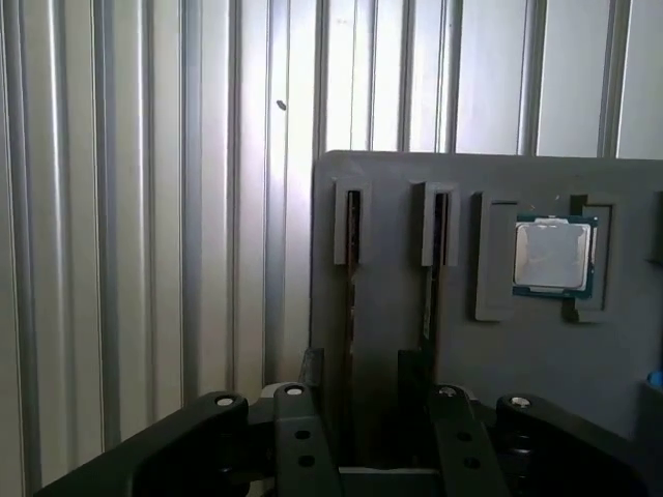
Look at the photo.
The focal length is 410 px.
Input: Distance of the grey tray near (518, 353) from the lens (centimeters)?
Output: The camera is 19.5 cm from the grey tray near (518, 353).
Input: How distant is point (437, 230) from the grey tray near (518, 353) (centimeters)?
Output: It comes to 7.7 cm.
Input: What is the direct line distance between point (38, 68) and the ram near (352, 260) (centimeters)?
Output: Roughly 16.9 cm in a straight line.
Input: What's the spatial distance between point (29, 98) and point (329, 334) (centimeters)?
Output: Around 17.8 cm, point to point.
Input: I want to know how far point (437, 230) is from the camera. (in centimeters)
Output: Close to 17.2 cm.
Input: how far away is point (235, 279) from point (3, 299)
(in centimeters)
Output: Around 11.3 cm.
